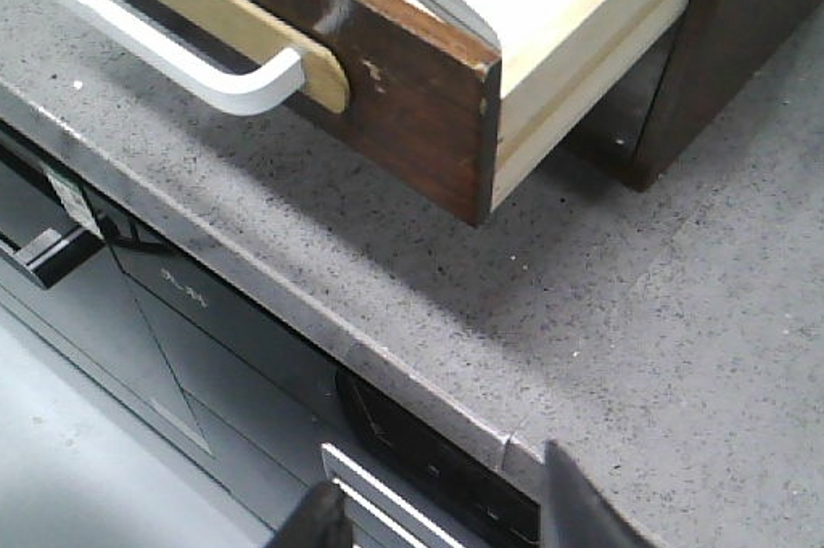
**What's the approach-axis offset to the drawer located at [453, 108] from the fingertips? No need to be exact.**
About 0.16m.

**What vertical offset, in the gripper frame, lies between the drawer located at [453, 108] and the gripper's approach axis? No need to be exact.**
Up by 0.05m.

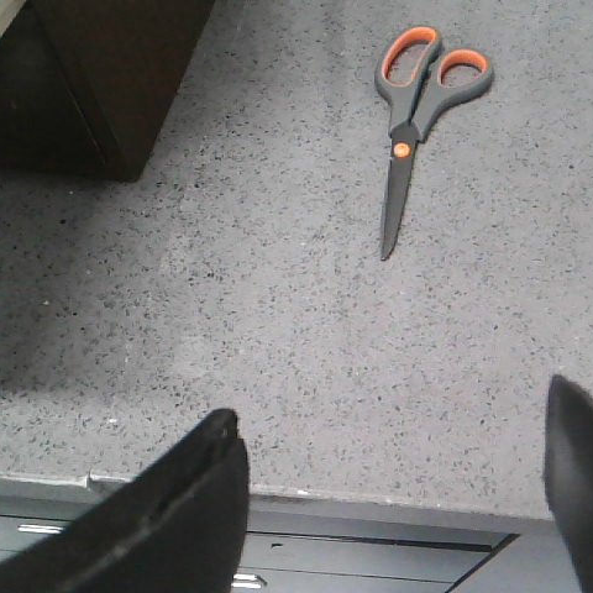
**What's the approach-axis offset to the scissors located at [418, 104] from the fingertips? No need to be exact.**
About 0.32m.

**What vertical offset, in the gripper frame, lies between the scissors located at [418, 104] and the gripper's approach axis? No need to be exact.**
Up by 0.04m.

